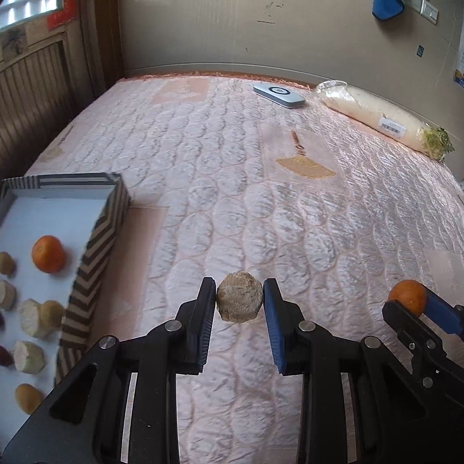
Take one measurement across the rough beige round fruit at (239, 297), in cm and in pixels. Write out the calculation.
Physical size ~ 3.0 cm
Endpoints: (239, 271), (239, 323)
Size in the image = 323 - 271 = 52 px
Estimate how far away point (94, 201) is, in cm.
19.4
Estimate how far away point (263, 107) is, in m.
0.336
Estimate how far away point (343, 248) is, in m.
0.190
